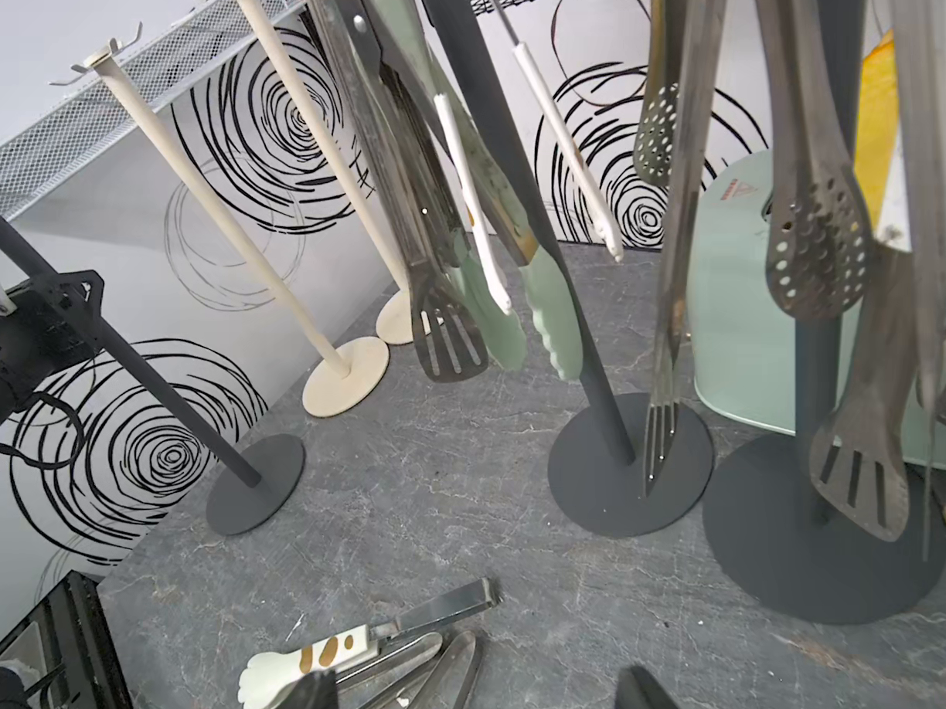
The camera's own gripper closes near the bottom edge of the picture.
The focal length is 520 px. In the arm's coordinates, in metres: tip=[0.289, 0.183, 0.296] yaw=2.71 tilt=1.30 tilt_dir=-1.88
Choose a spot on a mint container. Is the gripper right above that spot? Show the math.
Mint container: pixel (734, 323)
Going straight down, the gripper lands: below the image
Error right in the image ≈ 0.119 m
Error up in the image ≈ 0.258 m
Image right, in the arm's axes = (cos(yaw), sin(yaw)) = (cos(2.71), sin(2.71)) = (-0.908, 0.418)
Image up, in the arm's axes = (-sin(yaw), cos(yaw)) = (-0.418, -0.908)
Move = error right × image right + error up × image up = 0.119 × (-0.908, 0.418) + 0.258 × (-0.418, -0.908) = (-0.216, -0.185) m
Goal = tip + move = (0.289, 0.183) + (-0.216, -0.185) = (0.073, -0.002) m
Length of the move = √((-0.216)² + (-0.185)²) = 0.284 m
Lined up (within 0.02 m)? 0.284 ≥ 0.02, so no
